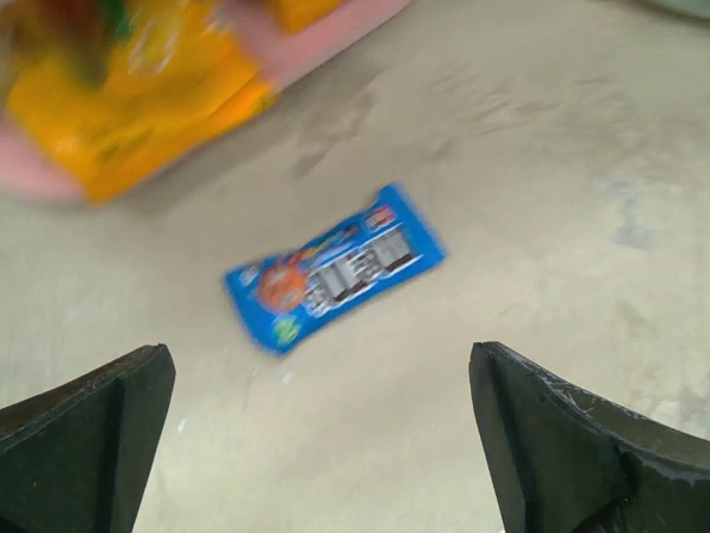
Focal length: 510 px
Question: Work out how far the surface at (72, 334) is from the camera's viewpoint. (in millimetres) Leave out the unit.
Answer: 321

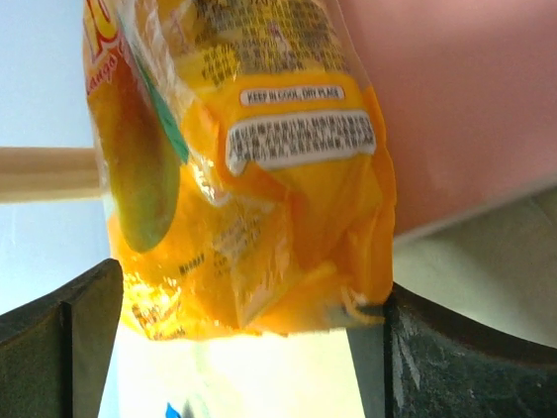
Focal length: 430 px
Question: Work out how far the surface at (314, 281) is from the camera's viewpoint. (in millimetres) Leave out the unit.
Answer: 103

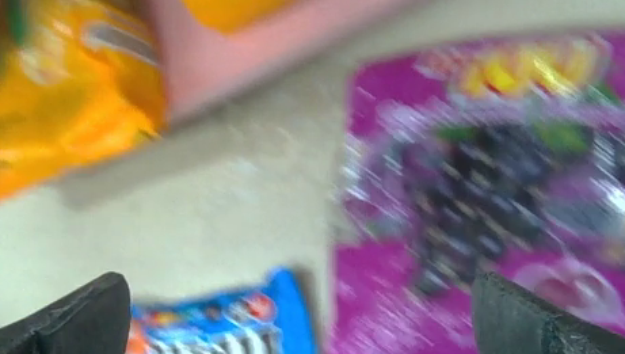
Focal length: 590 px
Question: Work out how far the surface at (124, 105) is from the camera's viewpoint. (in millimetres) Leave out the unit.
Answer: 295

